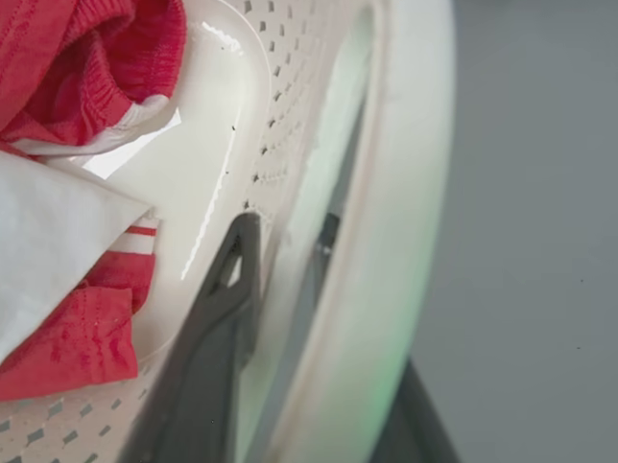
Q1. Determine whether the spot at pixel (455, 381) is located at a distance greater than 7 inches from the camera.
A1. Yes.

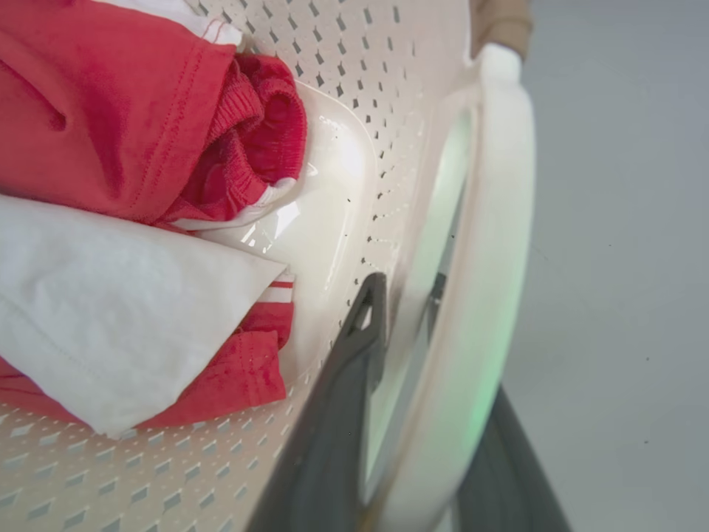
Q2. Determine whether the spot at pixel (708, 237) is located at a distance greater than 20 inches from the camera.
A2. No.

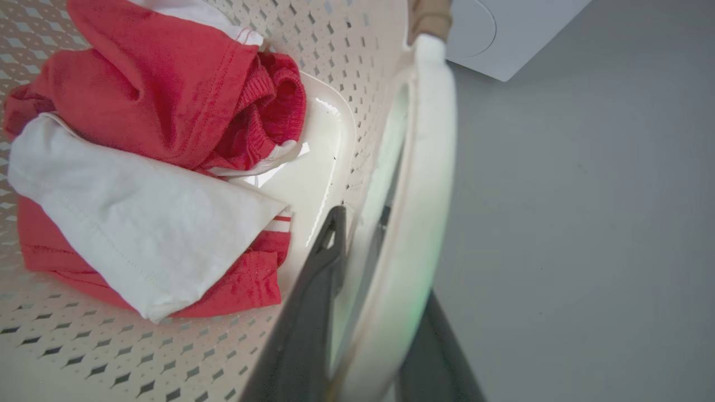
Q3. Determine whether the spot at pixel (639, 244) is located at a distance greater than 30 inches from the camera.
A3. No.

